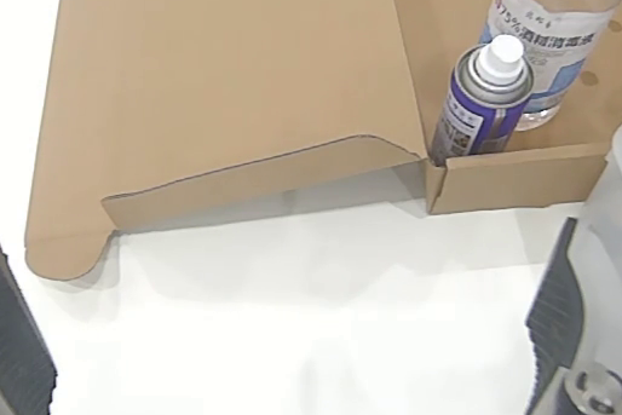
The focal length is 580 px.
(1) What depth would a depth sensor at the camera report for the small spray can at (493, 79) in centimetres?
Solution: ~30.4 cm
(2) teleop here, will the small spray can at (493, 79) fit between the pads at 1.9 cm open?
Solution: no
